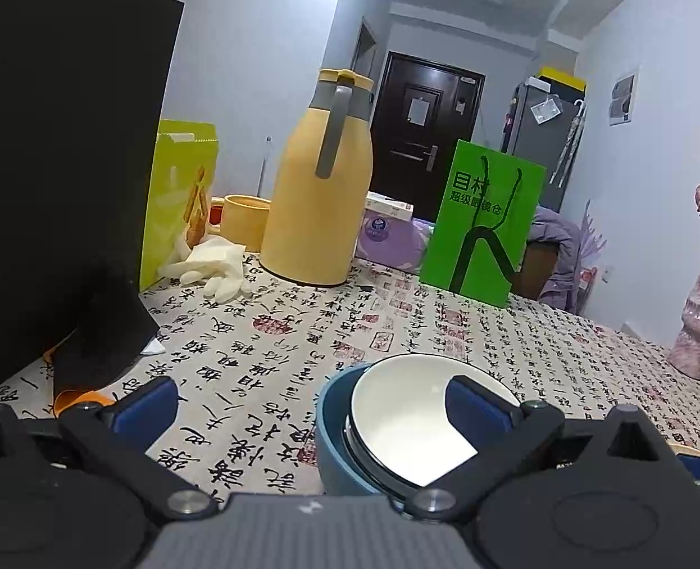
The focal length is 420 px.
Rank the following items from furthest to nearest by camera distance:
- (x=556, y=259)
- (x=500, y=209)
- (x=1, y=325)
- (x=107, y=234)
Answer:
1. (x=556, y=259)
2. (x=500, y=209)
3. (x=107, y=234)
4. (x=1, y=325)

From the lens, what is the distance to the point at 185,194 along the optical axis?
51.2 cm

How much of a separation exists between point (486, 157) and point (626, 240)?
1.631 meters

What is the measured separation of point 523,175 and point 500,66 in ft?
15.146

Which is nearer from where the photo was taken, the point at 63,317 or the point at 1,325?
the point at 1,325

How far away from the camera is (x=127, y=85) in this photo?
0.306 meters

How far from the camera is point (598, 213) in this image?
226.1cm

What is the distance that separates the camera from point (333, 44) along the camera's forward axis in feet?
9.160

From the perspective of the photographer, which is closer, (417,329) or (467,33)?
(417,329)

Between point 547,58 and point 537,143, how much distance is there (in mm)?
1194

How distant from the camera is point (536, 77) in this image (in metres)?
2.970

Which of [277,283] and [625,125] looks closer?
[277,283]

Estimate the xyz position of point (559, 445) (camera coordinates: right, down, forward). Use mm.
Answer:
(51, 39, 87)

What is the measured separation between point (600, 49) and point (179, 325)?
357.8 cm

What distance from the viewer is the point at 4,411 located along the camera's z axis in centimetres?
7.2

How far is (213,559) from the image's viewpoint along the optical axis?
4.7cm

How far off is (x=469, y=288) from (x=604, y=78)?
9.084 feet

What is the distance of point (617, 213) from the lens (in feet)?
6.529

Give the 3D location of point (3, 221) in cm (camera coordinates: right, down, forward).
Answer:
(-23.7, -4.3, 21.4)

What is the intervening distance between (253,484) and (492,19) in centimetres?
495.7

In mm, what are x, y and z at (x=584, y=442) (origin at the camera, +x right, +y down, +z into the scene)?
(58, 38, 86)

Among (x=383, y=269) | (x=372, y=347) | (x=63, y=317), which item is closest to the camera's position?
(x=63, y=317)

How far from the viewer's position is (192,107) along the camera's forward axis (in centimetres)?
291.9
